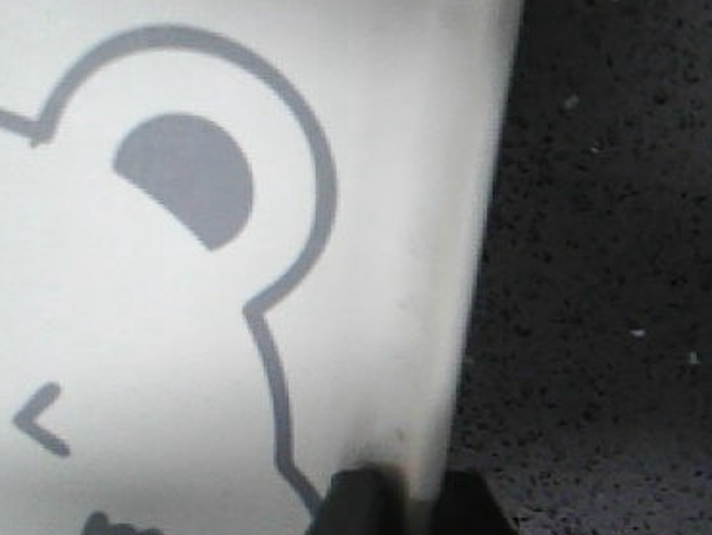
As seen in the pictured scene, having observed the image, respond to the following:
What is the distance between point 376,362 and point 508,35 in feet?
0.212

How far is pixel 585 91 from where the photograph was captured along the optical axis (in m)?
0.204

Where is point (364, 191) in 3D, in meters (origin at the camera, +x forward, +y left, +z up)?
(0.131, -0.001, 0.010)

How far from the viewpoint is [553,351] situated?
8.20 inches

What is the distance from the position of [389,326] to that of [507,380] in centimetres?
8.2

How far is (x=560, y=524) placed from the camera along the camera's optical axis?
209 mm

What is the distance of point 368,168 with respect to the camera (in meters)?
0.130

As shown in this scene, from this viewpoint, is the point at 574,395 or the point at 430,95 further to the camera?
the point at 574,395

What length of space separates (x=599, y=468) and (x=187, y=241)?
11.9 cm

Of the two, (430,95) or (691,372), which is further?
(691,372)

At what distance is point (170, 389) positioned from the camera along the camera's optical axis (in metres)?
0.138

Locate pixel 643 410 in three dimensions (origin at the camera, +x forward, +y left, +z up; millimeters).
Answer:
(206, -63, -32)

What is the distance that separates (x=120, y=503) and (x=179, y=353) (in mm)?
26

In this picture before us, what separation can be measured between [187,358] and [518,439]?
9.8cm

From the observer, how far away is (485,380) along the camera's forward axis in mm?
211

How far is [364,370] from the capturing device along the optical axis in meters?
0.136

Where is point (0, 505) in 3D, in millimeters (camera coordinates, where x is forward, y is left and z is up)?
(143, 52, -35)

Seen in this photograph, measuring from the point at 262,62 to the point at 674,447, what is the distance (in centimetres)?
13.4

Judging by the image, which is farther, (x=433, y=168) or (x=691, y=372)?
(x=691, y=372)

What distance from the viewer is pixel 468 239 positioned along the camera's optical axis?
0.463ft

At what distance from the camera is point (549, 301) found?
0.682ft
